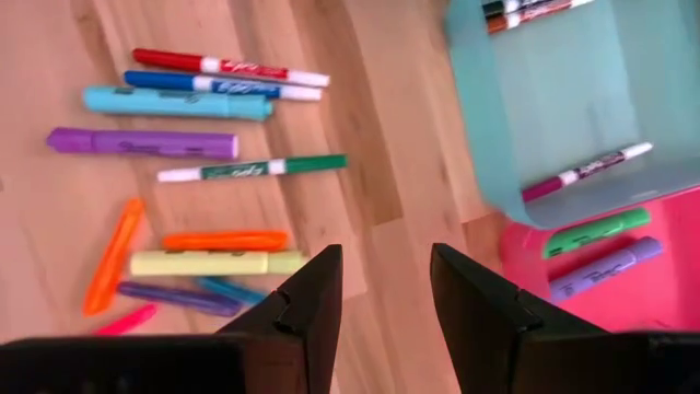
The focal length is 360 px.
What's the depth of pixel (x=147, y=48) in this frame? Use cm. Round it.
Close to 25 centimetres.
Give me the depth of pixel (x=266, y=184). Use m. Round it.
Roughly 0.27 metres from the viewpoint.
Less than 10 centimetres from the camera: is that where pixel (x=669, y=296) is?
No
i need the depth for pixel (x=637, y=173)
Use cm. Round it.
Pixel (x=637, y=173) sits about 30 centimetres away.
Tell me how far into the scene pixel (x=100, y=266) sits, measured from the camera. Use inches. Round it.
That's 10 inches.
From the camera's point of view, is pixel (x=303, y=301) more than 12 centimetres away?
No
